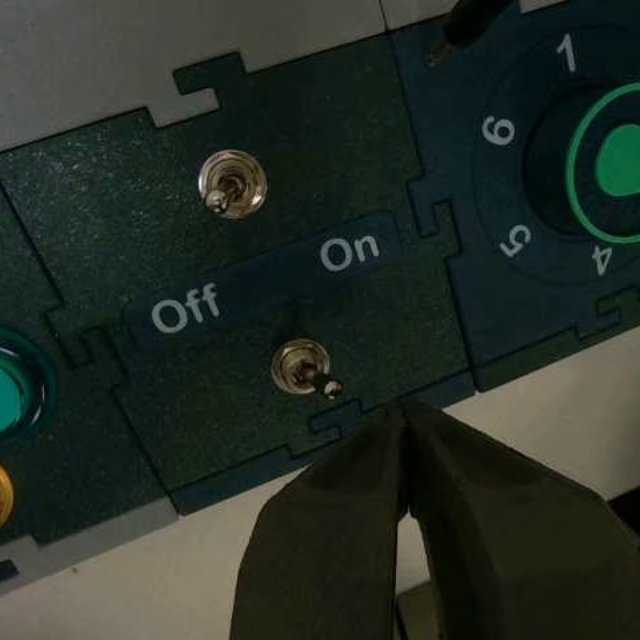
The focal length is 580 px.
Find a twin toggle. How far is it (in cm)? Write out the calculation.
Position in the image: (231, 183)
Edge pixels: (198, 184), (268, 184)
Size in pixels = 268 - 198 = 70 px
Physical size ~ 1.8 cm
Depth = focal length * physical size / size in pixels = 580 * 1.8 / 70 = 14.9 cm
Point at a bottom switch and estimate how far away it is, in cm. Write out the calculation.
Position in the image: (300, 371)
Edge pixels: (271, 364), (329, 368)
Size in pixels = sqrt((329 - 271)**2 + (368 - 364)**2) = 58 px
Physical size ~ 1.7 cm
Depth = focal length * physical size / size in pixels = 580 * 1.7 / 58 = 17.0 cm
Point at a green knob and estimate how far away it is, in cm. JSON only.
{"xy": [635, 162], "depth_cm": 15.2}
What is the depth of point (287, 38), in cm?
14.0
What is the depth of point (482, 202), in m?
0.17
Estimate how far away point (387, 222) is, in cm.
16.1
